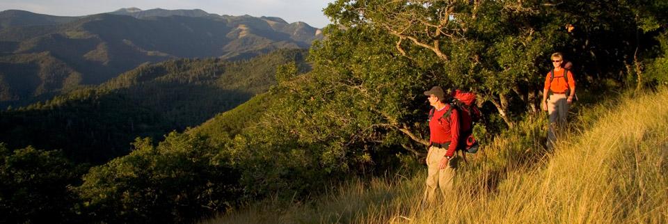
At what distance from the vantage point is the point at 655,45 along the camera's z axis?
12.9 meters

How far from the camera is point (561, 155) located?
516 cm

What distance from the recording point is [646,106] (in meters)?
7.44

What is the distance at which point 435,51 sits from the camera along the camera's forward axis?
35.7 ft

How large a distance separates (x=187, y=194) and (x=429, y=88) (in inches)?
666

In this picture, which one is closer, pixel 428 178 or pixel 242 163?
pixel 428 178

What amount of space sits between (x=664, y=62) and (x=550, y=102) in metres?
5.56

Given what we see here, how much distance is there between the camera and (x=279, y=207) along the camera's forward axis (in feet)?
24.8

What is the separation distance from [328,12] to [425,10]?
13.5ft

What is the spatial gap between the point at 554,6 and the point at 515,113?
344 centimetres

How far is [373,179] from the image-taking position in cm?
724

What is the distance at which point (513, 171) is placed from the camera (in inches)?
212

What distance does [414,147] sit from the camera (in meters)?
14.2

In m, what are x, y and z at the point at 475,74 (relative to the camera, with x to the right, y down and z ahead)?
(3.57, -0.94, 9.48)

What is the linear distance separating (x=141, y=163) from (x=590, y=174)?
2252cm

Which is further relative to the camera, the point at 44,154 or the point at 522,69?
the point at 44,154

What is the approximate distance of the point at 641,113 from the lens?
660 cm

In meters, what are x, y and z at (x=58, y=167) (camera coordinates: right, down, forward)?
(-14.13, 2.84, 19.30)

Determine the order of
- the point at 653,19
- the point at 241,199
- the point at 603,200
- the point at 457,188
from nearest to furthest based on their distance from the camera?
the point at 603,200, the point at 457,188, the point at 653,19, the point at 241,199

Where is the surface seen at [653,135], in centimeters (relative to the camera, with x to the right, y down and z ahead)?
(434, 32, 511)

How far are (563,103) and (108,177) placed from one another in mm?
22841

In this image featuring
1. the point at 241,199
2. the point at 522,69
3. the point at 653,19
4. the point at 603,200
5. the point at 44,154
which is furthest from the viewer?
the point at 44,154
